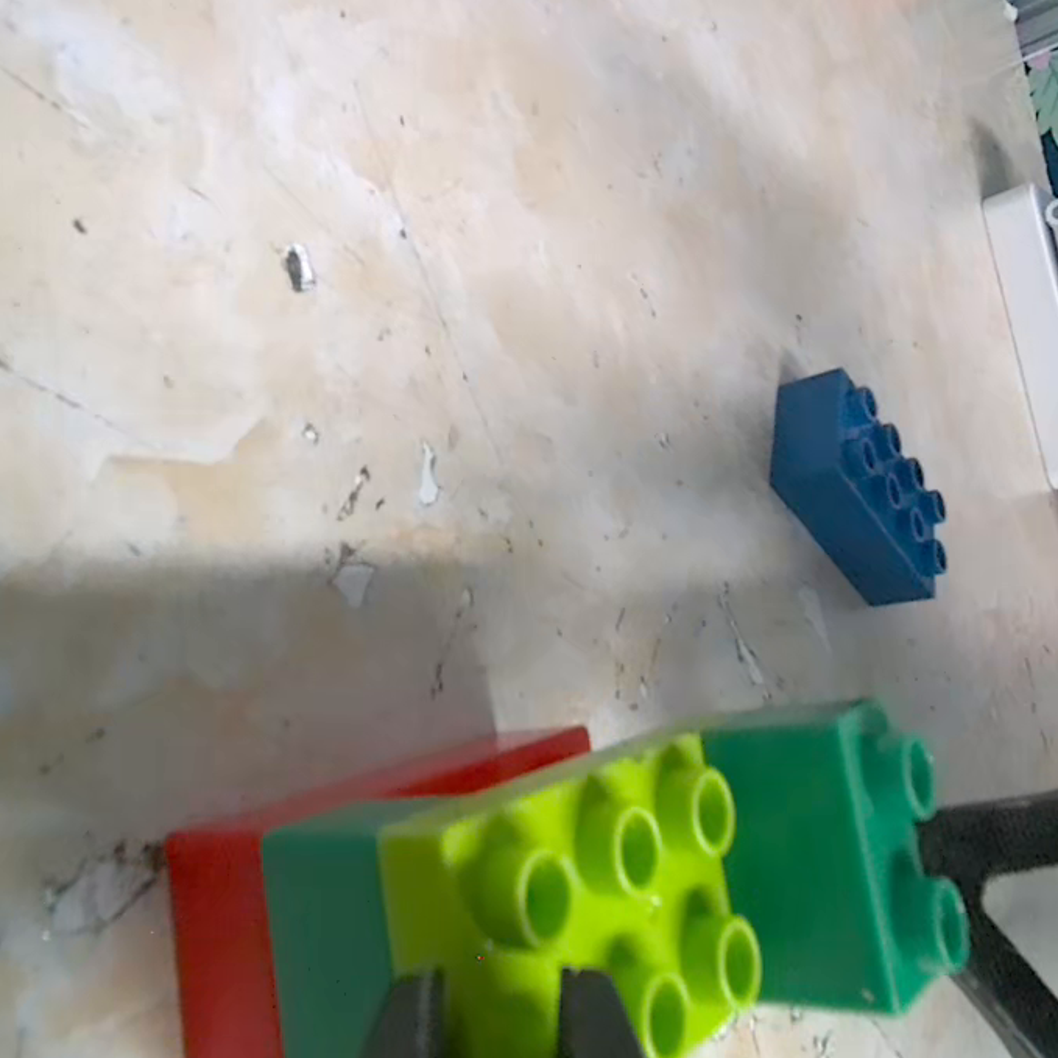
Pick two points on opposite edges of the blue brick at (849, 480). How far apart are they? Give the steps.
Real size ≈ 6.8 cm
Endpoints: (784, 384), (929, 596)
Size in the image = √((929 - 784)² + (596 - 384)²) = 257 px
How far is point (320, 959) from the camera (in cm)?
9.8
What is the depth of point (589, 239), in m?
0.213
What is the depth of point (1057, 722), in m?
0.392
